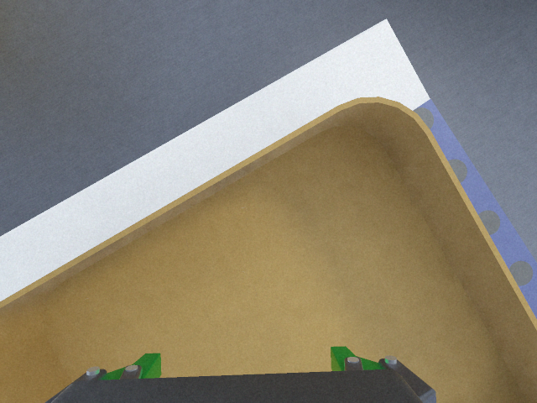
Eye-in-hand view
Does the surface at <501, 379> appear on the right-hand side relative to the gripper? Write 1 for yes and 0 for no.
1
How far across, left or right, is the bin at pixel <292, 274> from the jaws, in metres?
Right 0.029 metres.
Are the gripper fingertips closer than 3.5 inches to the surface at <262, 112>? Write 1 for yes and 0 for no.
0
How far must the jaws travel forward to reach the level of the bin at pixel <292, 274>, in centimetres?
9.3 centimetres.
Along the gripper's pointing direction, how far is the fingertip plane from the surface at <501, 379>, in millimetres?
95 millimetres.
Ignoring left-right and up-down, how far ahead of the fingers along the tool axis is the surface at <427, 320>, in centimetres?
9.4 centimetres.
